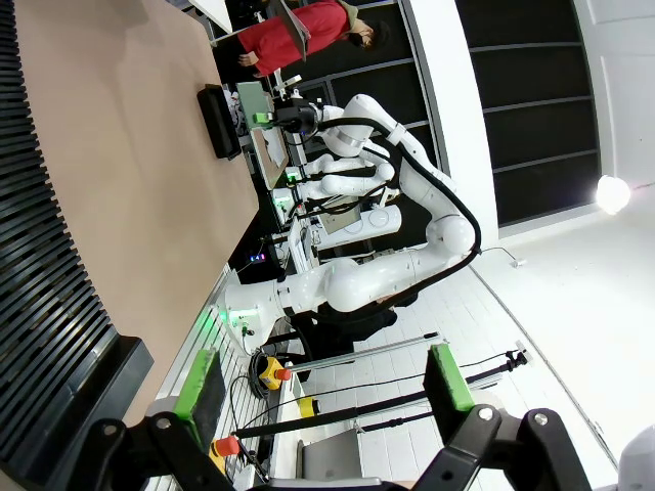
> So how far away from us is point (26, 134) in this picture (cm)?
22.5 centimetres
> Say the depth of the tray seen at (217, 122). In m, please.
0.779 metres
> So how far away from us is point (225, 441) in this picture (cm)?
59.4 centimetres
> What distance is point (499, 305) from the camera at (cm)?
384.6 centimetres
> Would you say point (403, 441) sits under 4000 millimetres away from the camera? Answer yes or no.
Yes
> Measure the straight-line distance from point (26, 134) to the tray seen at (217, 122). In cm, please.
58.7 centimetres
